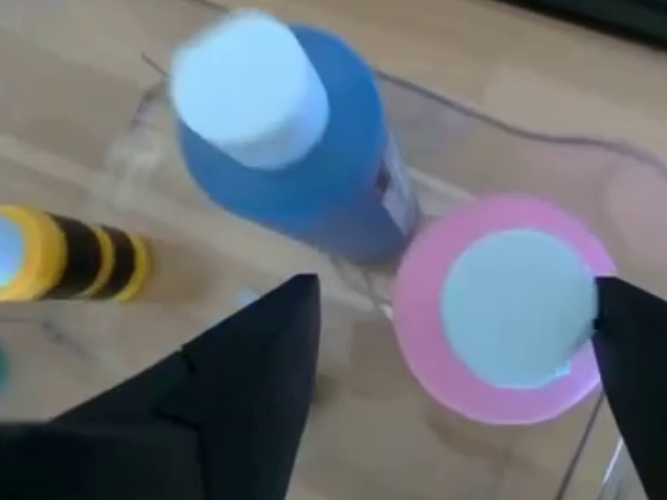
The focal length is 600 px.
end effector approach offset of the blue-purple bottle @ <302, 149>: 3.0 cm
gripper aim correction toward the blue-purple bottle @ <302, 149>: left 3.3 cm, up 2.0 cm
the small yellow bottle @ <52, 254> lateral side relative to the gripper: left
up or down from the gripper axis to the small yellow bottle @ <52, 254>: down
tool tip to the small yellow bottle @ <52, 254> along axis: 9.7 cm
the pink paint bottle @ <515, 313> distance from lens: 10.1 cm
